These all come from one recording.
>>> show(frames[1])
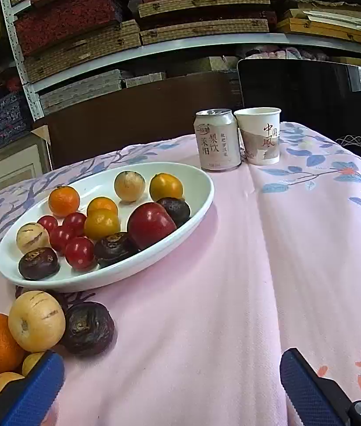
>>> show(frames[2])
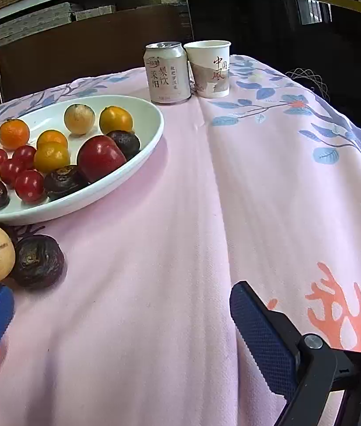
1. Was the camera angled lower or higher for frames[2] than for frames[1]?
Lower.
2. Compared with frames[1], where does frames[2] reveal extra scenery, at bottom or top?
Bottom.
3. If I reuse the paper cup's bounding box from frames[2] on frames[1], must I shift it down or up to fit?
Down.
